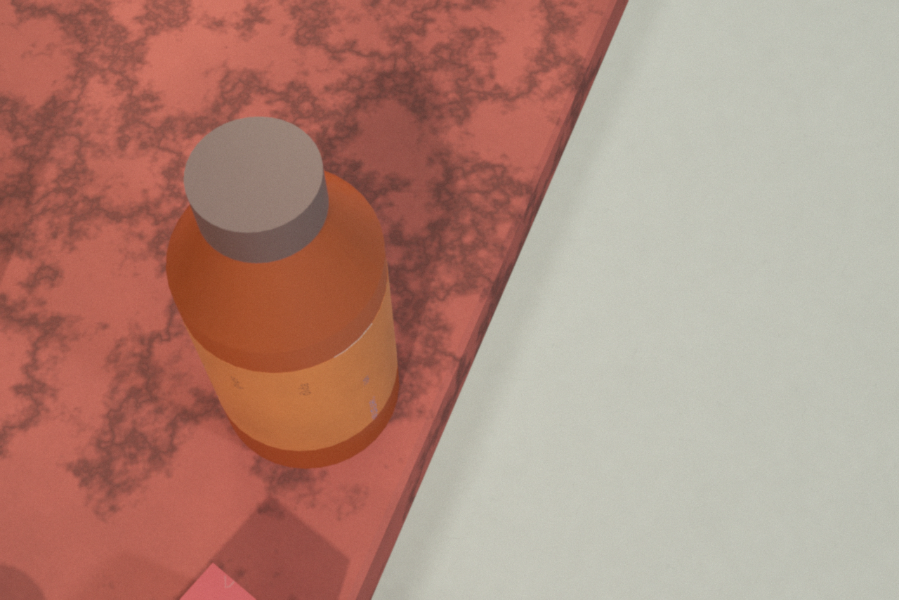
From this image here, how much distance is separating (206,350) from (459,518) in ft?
3.038

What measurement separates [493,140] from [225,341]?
0.505ft

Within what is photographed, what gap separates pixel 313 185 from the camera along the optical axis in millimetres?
252

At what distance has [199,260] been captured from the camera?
26.6 centimetres

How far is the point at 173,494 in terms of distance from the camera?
0.338m

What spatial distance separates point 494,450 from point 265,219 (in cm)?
98.9

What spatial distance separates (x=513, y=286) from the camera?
130.8 centimetres

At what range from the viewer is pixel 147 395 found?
0.353 metres

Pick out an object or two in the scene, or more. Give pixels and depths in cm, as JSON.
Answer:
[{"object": "bottle", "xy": [285, 294], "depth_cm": 26.4}]

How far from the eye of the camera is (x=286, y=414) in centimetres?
30.4

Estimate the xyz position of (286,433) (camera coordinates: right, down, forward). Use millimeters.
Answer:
(-44, 36, 317)

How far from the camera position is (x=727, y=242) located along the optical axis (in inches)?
52.45

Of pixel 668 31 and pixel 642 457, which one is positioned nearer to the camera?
pixel 642 457

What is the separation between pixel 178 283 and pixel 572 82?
18.3 centimetres

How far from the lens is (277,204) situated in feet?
0.818

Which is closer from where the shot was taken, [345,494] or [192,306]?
[192,306]

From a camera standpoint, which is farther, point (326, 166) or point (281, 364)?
point (326, 166)

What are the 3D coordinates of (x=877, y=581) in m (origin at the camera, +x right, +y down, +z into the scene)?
(0.420, 0.276, 1.152)
